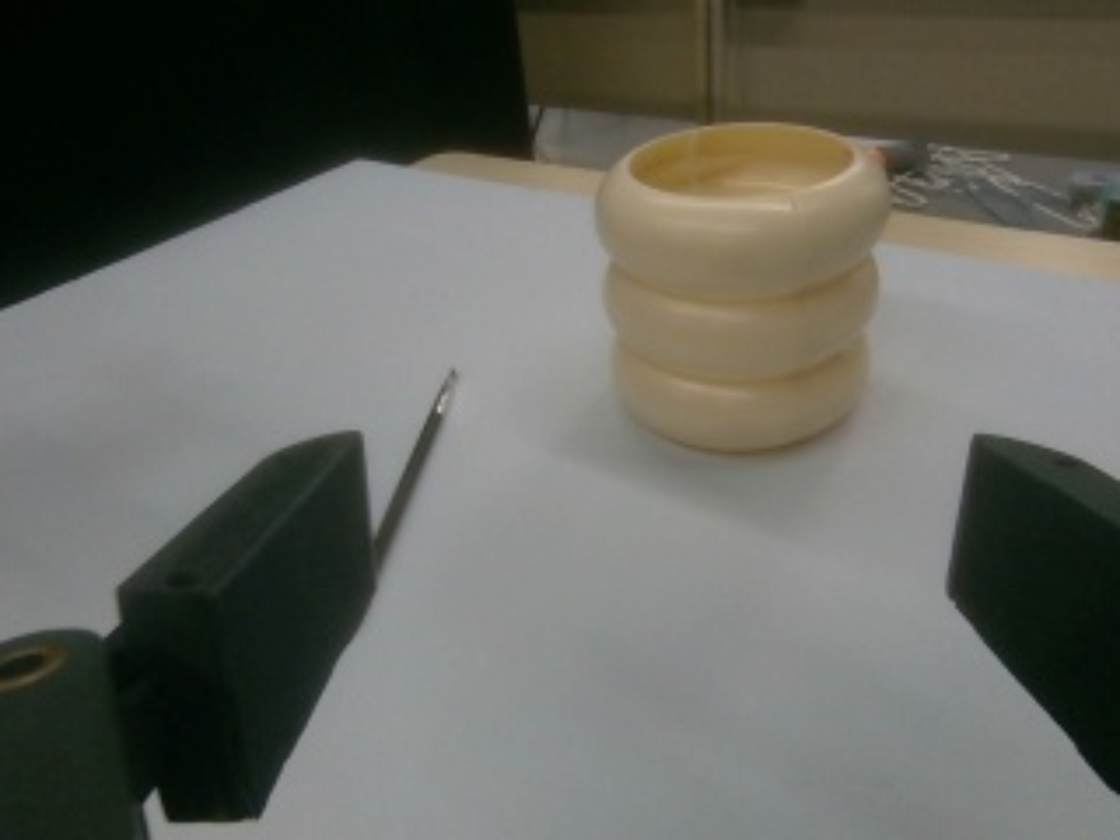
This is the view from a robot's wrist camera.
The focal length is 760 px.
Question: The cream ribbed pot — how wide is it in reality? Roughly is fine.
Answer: I'd put it at 10 centimeters.

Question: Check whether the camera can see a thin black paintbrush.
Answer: yes

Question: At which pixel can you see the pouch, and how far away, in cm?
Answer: I don't see the pouch anywhere in the frame.

